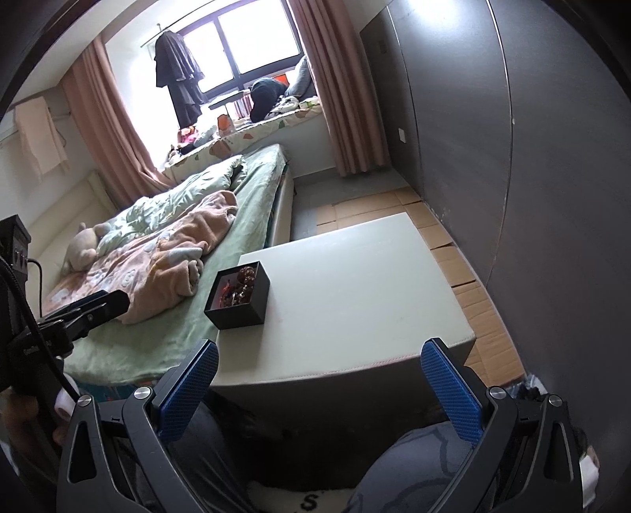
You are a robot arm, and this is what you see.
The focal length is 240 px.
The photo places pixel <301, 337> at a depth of 0.391 m.
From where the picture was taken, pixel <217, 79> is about 1.972 m away.
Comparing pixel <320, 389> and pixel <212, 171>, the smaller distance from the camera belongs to pixel <320, 389>.
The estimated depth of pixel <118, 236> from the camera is 1.051 m.
